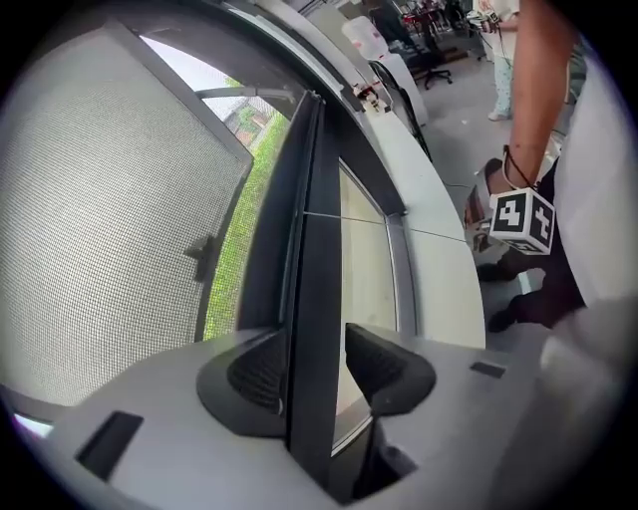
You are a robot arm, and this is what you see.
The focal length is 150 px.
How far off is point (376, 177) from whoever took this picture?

approx. 56.8 centimetres

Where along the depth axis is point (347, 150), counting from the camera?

approx. 47.4 centimetres

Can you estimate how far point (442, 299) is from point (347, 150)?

approx. 71.5 centimetres

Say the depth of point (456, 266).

approx. 52.2 centimetres

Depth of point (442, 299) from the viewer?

approx. 52.6 centimetres

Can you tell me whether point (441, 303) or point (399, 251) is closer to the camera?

point (441, 303)

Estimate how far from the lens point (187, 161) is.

approx. 28.9 centimetres

